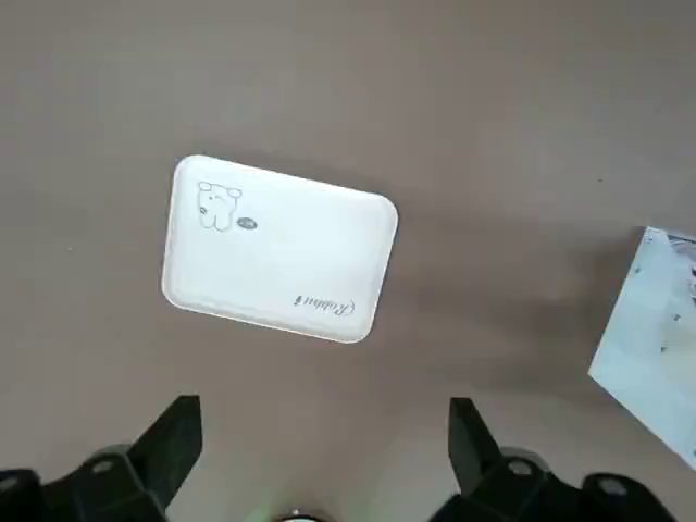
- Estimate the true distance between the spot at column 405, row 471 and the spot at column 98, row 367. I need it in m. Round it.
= 0.51
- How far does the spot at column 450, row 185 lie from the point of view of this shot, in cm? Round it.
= 58
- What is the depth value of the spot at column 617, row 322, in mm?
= 607
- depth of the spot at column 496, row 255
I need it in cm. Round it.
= 60
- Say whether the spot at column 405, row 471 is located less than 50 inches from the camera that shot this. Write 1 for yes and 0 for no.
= 1
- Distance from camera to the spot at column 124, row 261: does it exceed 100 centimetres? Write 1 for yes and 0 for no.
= 0
